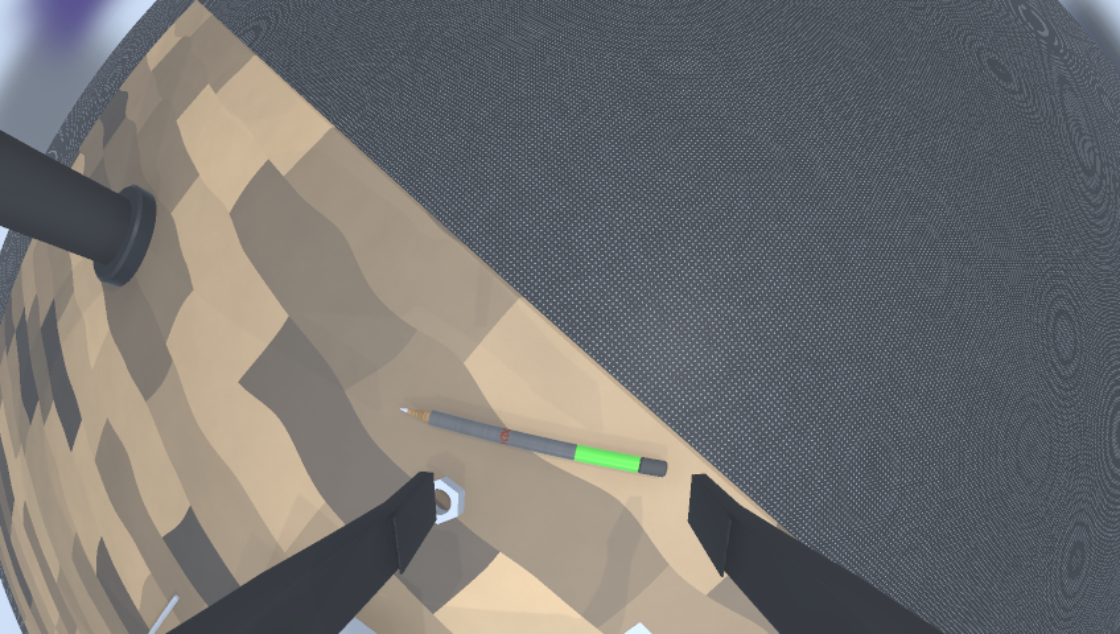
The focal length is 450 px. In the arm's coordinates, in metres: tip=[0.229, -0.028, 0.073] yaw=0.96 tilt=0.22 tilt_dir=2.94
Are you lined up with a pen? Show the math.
Pen: at (542, 444)
Spot straight below the gripper: (573, 477)
Gap right in the image ≈ -0.013 m
Gap up in the image ≈ 0.015 m
Image right, in the arm's axes = (cos(yaw), sin(yaw)) = (cos(0.96), sin(0.96)) = (0.574, 0.819)
Image up, in the arm's axes = (-sin(yaw), cos(yaw)) = (-0.819, 0.574)
Move = gap right · image right + gap up · image up = -0.013 · (0.574, 0.819) + 0.015 · (-0.819, 0.574) = (-0.020, -0.002) m
New position = tip + move = (0.229, -0.028) + (-0.020, -0.002) = (0.209, -0.030) m
Length of the move = √((-0.020)² + (-0.002)²) = 0.02010 m
Lined up (within 0.02 m)? 0.02010 ≥ 0.02, so no
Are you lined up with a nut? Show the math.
Nut: at (456, 498)
Spot straight below the gripper: (573, 477)
Gap right in the image ≈ -0.052 m
Gap up in the image ≈ -0.011 m
Image right, in the arm's axes = (cos(yaw), sin(yaw)) = (cos(0.96), sin(0.96)) = (0.574, 0.819)
Image up, in the arm's axes = (-sin(yaw), cos(yaw)) = (-0.819, 0.574)
Move = gap right · image right + gap up · image up = -0.052 · (0.574, 0.819) + (-0.011) · (-0.819, 0.574) = (-0.021, -0.049) m
New position = tip + move = (0.229, -0.028) + (-0.021, -0.049) = (0.208, -0.077) m
Length of the move = √((-0.021)² + (-0.049)²) = 0.053 m
Lined up (within 0.02 m)? 0.053 ≥ 0.02, so no
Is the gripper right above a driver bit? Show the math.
Driver bit: at (164, 614)
Spot straight below the gripper: (573, 477)
Gap right in the image ≈ -0.309 m
Gap up in the image ≈ -0.155 m
Image right, in the arm's axes = (cos(yaw), sin(yaw)) = (cos(0.96), sin(0.96)) = (0.574, 0.819)
Image up, in the arm's axes = (-sin(yaw), cos(yaw)) = (-0.819, 0.574)
Move = gap right · image right + gap up · image up = -0.309 · (0.574, 0.819) + (-0.155) · (-0.819, 0.574) = (-0.050, -0.342) m
New position = tip + move = (0.229, -0.028) + (-0.050, -0.342) = (0.179, -0.370) m
Length of the move = √((-0.050)² + (-0.342)²) = 0.346 m
Lined up (within 0.02 m)? 0.346 ≥ 0.02, so no
